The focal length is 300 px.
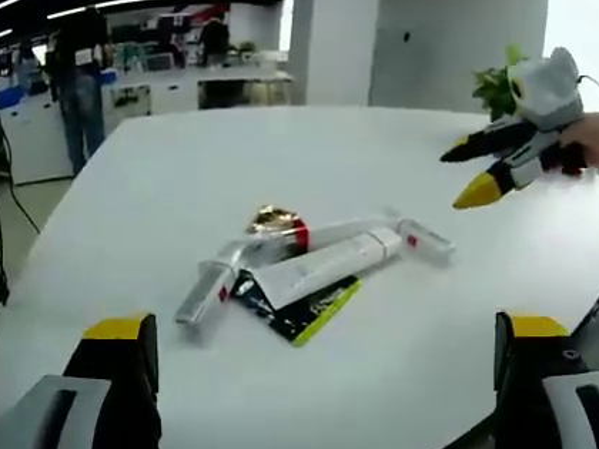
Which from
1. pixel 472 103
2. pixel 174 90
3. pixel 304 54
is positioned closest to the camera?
pixel 174 90

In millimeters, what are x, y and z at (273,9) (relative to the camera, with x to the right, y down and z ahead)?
(-560, -3998, 4605)

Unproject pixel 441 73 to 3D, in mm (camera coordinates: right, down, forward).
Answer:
(1395, -1459, 2459)

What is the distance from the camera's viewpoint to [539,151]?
8.72 inches

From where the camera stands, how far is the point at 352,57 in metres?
2.592

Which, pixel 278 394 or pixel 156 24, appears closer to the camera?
pixel 278 394

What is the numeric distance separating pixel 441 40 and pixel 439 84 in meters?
0.465

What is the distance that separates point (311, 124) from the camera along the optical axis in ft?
3.019

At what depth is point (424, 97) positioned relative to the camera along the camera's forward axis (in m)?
2.745

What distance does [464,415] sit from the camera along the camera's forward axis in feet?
0.632

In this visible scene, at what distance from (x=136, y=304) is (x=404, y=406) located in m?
0.281

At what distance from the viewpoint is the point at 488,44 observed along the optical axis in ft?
6.176

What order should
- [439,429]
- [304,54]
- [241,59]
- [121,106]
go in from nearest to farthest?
[439,429] → [304,54] → [241,59] → [121,106]

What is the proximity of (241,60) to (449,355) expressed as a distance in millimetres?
3861

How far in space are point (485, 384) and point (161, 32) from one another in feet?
16.938

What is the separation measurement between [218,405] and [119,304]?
16.2cm

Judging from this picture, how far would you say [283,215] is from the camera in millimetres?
453

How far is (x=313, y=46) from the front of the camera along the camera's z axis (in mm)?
2416

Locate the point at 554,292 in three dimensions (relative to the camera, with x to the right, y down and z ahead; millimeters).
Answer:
(347, 109, 301)

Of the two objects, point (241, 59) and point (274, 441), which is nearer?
point (274, 441)

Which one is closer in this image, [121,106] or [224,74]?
[224,74]

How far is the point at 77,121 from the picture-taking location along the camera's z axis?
1719mm

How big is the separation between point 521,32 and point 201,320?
2.769 m
